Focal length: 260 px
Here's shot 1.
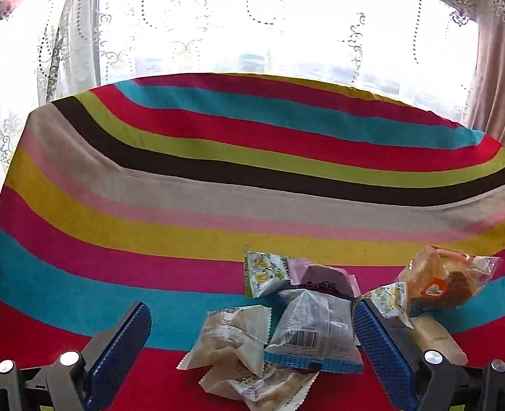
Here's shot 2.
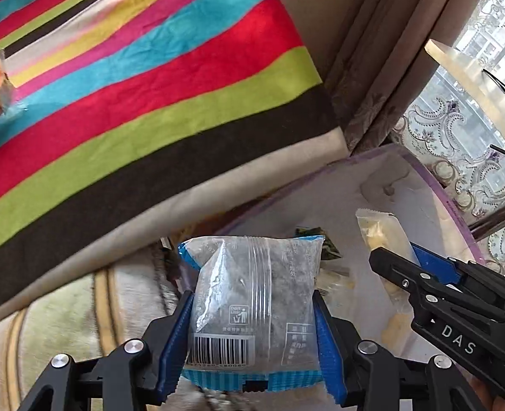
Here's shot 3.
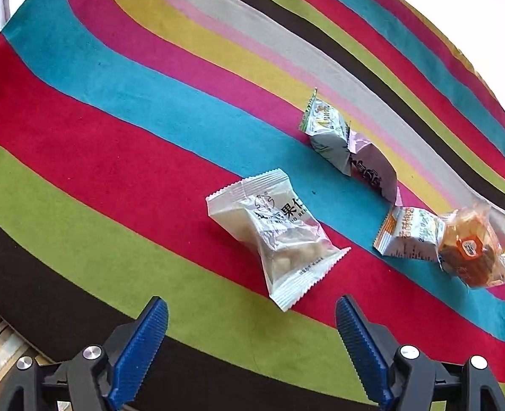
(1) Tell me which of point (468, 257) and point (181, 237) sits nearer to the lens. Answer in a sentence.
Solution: For point (468, 257) versus point (181, 237), closer to the camera is point (181, 237).
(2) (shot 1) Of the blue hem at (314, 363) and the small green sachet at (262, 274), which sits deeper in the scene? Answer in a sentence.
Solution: Between the blue hem at (314, 363) and the small green sachet at (262, 274), the more distant from the lens is the small green sachet.
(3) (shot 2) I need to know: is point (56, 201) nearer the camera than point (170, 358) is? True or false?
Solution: False.
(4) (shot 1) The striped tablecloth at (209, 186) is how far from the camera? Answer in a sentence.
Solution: The depth of the striped tablecloth at (209, 186) is 14.4 in.
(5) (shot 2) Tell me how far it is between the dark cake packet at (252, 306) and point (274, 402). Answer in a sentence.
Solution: The distance separating the dark cake packet at (252, 306) and point (274, 402) is roughly 8.5 in.
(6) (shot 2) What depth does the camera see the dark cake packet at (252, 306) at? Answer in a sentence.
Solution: The distance between the lens and the dark cake packet at (252, 306) is 3.8 in.
